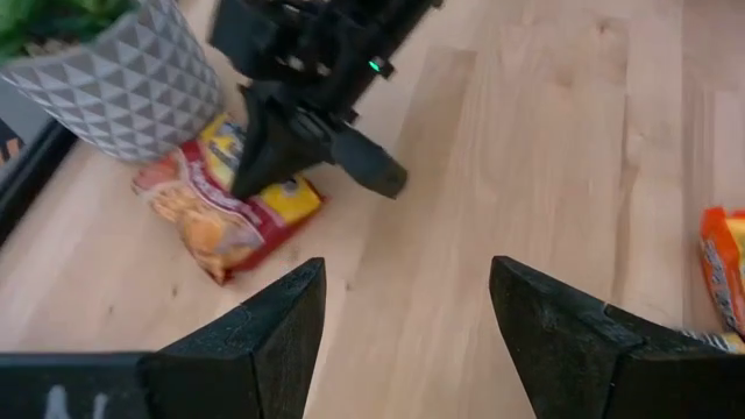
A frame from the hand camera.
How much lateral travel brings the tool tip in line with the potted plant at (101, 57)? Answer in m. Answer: Looks like 0.187 m left.
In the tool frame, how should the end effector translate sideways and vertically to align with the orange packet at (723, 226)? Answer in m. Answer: You'd move 0.229 m right and 0.041 m down.
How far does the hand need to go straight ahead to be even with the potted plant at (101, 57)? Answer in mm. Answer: Approx. 163 mm.
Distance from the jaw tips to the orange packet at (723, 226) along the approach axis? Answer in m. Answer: Around 0.143 m to go.
